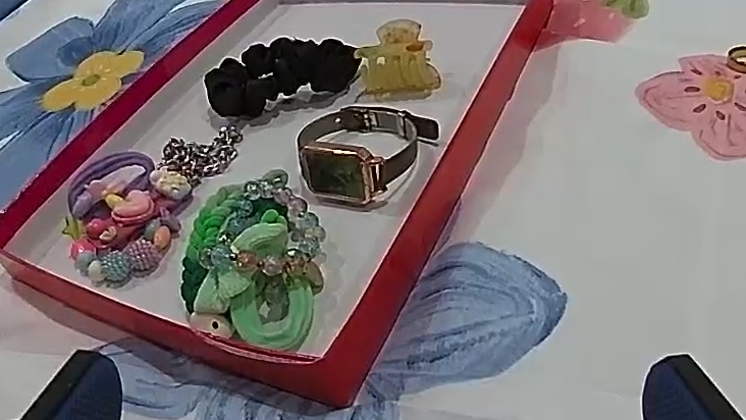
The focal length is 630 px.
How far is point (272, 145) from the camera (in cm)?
31.8
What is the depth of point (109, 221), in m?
0.272
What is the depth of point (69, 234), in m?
0.285
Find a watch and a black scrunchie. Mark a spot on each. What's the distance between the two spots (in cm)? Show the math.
Watch: pixel (343, 172), depth: about 25.8 cm
Black scrunchie: pixel (270, 71), depth: about 36.0 cm
Difference in the image plane: about 7.7 cm
Depth difference = 36.0 - 25.8 = 10.2 cm
Straight-line distance = sqrt(difference in the image plane^2 + depth difference^2) = sqrt(7.7^2 + 10.2^2) = 12.8 cm
